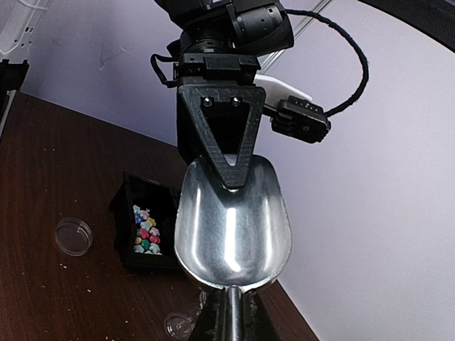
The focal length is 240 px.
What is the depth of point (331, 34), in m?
0.765
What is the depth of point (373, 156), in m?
0.616
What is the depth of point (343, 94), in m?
0.705
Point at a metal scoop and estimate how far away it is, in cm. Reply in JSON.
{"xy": [234, 239], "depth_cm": 13.8}
